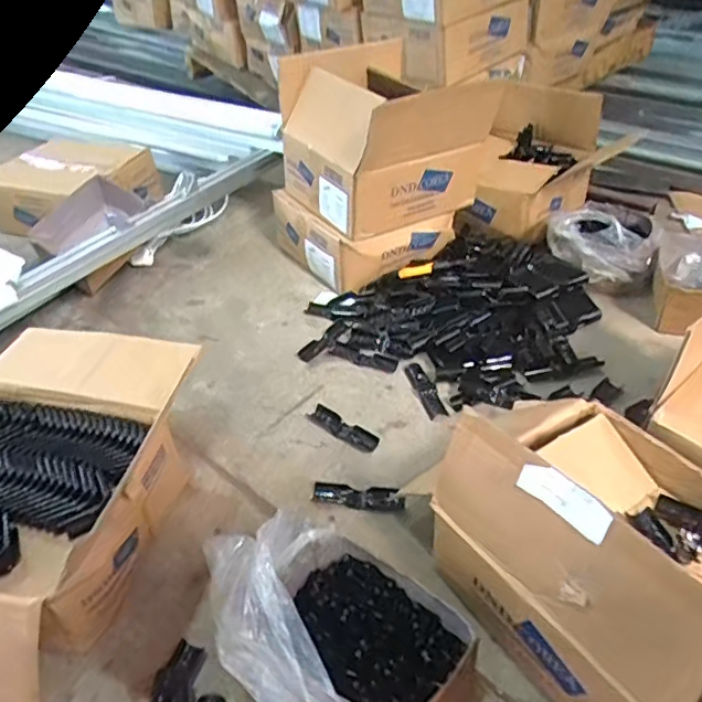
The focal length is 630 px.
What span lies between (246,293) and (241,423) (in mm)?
347

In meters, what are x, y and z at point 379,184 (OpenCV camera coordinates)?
(0.051, -0.300, 1.141)

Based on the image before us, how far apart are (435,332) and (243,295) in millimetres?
419

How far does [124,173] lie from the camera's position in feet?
5.255

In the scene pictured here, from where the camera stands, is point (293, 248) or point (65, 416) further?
point (293, 248)

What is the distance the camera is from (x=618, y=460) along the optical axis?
803 millimetres

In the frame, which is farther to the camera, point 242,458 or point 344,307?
point 344,307

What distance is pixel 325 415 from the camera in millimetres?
995

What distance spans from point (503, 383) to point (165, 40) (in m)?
2.266

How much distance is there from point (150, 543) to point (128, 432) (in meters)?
0.151

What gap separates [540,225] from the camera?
4.445ft

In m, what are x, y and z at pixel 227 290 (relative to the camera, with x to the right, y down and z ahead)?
(-0.252, -0.123, 1.298)

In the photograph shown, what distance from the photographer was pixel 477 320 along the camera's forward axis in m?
1.088

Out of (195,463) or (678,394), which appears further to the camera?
(195,463)

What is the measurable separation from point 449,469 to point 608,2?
160.3 cm

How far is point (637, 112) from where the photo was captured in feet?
6.111

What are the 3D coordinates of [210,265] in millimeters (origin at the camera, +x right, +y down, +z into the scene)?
(-307, -187, 1382)

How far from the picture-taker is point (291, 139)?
1.239 meters

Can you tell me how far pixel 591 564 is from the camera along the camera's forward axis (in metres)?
0.567

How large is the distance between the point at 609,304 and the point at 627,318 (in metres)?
0.043

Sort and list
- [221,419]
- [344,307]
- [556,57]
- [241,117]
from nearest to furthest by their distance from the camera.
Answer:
[221,419] < [344,307] < [241,117] < [556,57]

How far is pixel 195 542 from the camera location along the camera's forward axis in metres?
0.843

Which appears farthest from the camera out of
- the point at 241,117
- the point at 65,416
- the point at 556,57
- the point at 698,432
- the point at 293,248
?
the point at 556,57
